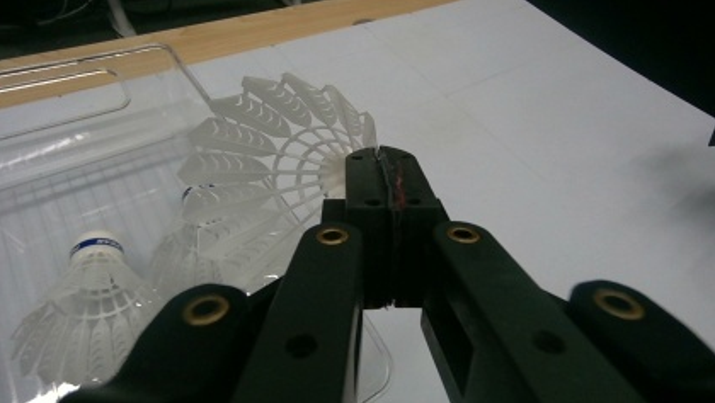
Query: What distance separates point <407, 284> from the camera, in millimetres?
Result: Roughly 90 mm from the viewpoint.
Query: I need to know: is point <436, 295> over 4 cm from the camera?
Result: Yep.
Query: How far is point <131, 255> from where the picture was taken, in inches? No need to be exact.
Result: Its depth is about 9 in.
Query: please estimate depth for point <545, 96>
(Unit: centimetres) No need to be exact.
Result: Close to 41 cm.
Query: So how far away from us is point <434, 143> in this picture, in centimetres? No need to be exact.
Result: Maybe 34 cm.
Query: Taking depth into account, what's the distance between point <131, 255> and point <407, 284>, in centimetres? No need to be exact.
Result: Around 21 cm.
